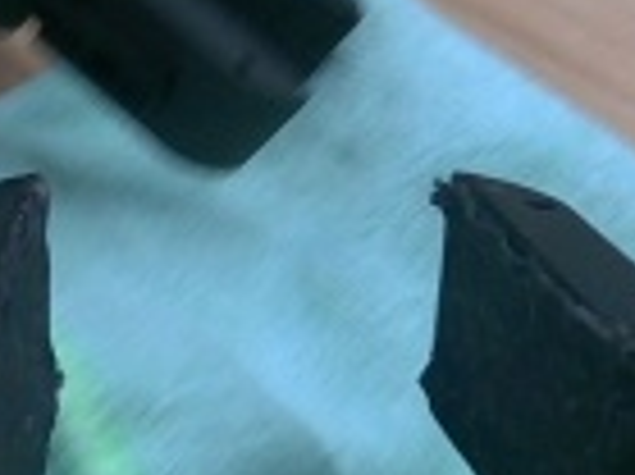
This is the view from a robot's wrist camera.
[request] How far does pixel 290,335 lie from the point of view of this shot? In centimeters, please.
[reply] About 16.9 centimeters
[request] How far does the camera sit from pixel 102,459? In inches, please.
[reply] About 5.6 inches
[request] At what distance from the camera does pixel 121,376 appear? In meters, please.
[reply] About 0.155 meters
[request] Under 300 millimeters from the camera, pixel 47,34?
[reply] Yes
